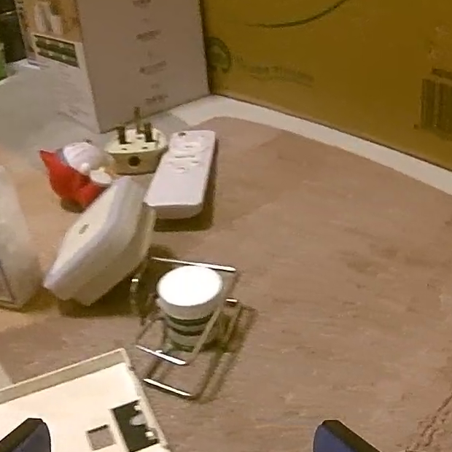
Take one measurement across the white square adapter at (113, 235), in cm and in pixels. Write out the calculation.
Real size ≈ 7.2 cm
Opposite edges: (57, 299), (144, 200)
Size in pixels = √((144 − 57)² + (299 − 200)²) = 132 px
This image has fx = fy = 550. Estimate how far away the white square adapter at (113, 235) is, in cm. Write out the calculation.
Depth = focal length × real size ÷ size in pixels = 550 × 7.2 ÷ 132 = 30.0 cm
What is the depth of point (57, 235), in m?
0.374
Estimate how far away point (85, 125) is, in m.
0.513
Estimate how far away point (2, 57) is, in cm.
69.1
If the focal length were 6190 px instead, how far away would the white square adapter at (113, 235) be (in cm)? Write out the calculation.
Depth = focal length × real size ÷ size in pixels = 6190 × 7.2 ÷ 132 = 337.6 cm
